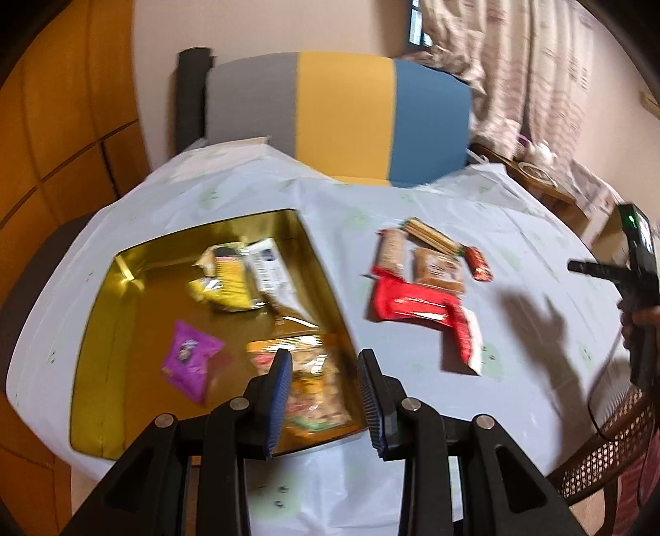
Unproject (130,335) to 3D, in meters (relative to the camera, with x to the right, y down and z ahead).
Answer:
(-0.237, 0.058, 0.239)

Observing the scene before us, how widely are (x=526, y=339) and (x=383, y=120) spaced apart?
0.913 meters

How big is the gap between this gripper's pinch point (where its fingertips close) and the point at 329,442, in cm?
8.9

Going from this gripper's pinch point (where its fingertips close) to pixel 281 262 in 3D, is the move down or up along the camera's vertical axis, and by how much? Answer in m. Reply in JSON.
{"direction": "up", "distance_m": 0.066}

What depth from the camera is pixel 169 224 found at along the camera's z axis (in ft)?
1.264

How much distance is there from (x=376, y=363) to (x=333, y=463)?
13.4cm

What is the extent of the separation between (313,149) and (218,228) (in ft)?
2.434

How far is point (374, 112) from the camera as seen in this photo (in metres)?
0.792

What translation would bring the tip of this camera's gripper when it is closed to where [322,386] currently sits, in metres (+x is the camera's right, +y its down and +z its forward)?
(-0.001, 0.045, 0.063)

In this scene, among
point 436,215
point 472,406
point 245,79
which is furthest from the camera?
point 245,79

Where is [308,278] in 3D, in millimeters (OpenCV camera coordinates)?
(-18, -11, 296)

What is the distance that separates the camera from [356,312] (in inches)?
10.74

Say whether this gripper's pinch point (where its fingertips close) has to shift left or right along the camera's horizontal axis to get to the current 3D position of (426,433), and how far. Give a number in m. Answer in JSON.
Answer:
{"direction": "right", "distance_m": 0.030}

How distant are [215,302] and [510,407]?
33.9cm

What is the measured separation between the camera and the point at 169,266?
31.8cm

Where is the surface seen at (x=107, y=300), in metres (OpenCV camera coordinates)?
(-0.277, 0.017, 0.234)

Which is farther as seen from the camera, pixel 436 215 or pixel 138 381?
pixel 436 215

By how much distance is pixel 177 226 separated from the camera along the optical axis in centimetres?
38.0

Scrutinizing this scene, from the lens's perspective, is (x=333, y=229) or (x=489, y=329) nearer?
(x=489, y=329)

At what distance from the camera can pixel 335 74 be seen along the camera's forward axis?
700 mm

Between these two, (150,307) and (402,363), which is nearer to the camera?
(402,363)

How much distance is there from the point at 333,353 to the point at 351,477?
11.2 centimetres

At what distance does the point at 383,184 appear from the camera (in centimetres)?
93.2

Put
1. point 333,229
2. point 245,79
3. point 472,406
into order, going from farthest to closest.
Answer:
point 245,79 > point 333,229 > point 472,406

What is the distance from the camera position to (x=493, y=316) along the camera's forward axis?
28.1 centimetres

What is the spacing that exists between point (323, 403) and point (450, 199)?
0.514m

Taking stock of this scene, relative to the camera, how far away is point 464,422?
67 mm
